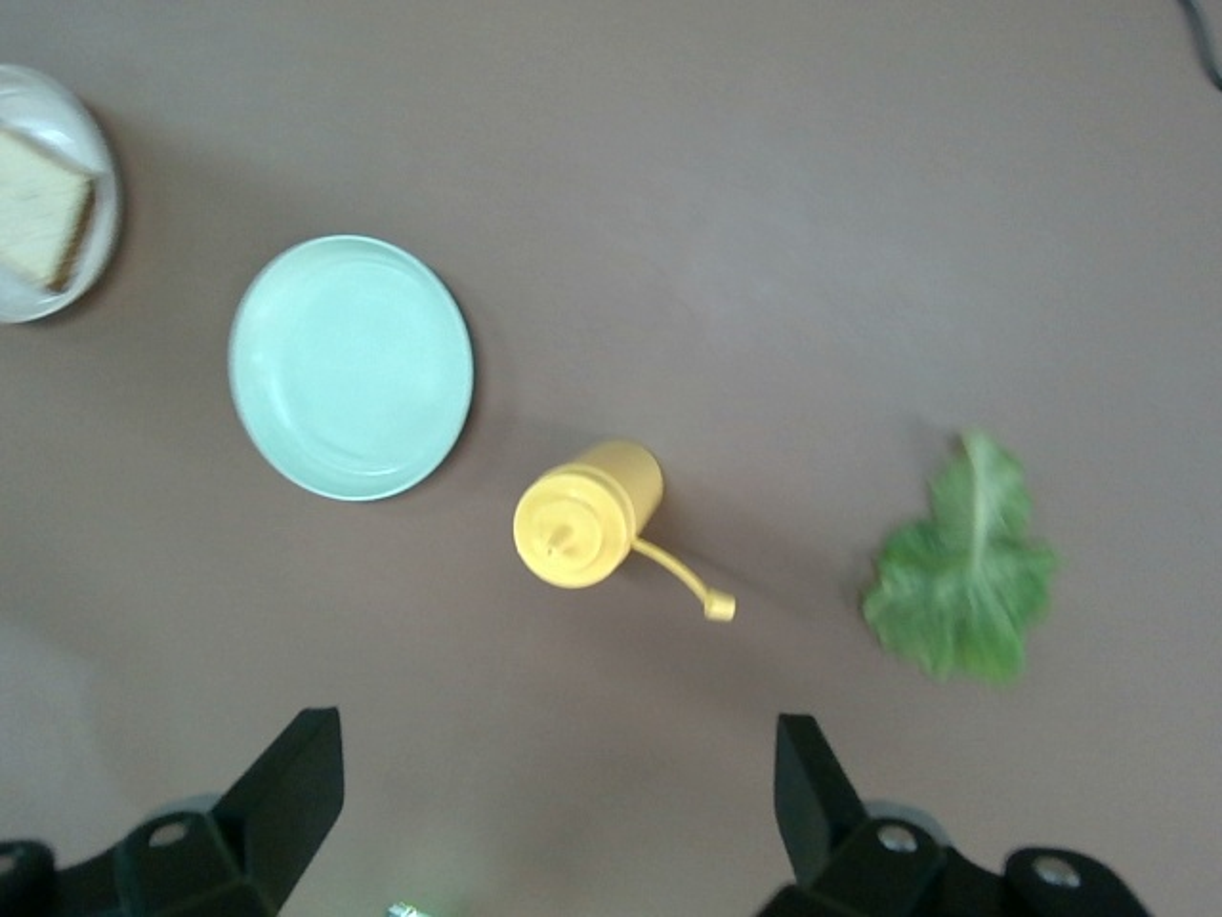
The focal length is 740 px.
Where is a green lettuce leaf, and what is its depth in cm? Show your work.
Pixel: (951, 602)
Endpoints: (928, 673), (1010, 455)
Apparent size = sqrt((1010 - 928)^2 + (673 - 455)^2) = 233 px
Actual size ≈ 15.9 cm
Distance from the camera = focal length * actual size / apparent size = 740 * 15.9 / 233 = 50.5 cm
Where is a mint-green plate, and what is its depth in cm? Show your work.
Pixel: (350, 344)
Endpoints: (351, 235), (351, 499)
Apparent size = 499 - 235 = 264 px
Actual size ≈ 19.9 cm
Distance from the camera = focal length * actual size / apparent size = 740 * 19.9 / 264 = 55.8 cm
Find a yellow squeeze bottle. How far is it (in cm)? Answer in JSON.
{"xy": [579, 520], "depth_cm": 38.2}
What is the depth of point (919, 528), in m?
0.508
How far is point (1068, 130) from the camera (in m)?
0.463
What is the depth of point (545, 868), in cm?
60.1
